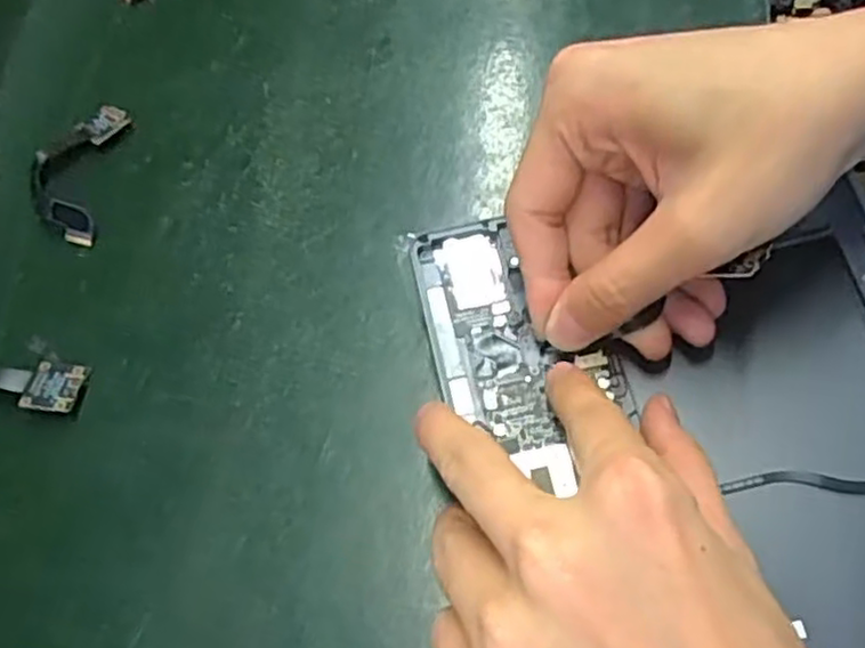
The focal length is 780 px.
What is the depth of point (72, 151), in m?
0.327
